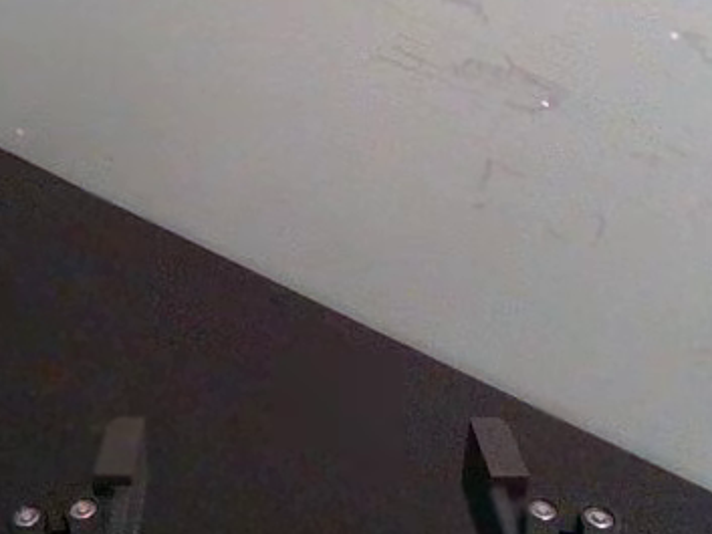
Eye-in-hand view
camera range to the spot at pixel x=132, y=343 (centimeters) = 36
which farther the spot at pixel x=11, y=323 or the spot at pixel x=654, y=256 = spot at pixel x=654, y=256
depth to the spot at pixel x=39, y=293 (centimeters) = 35
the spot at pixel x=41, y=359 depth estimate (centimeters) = 33
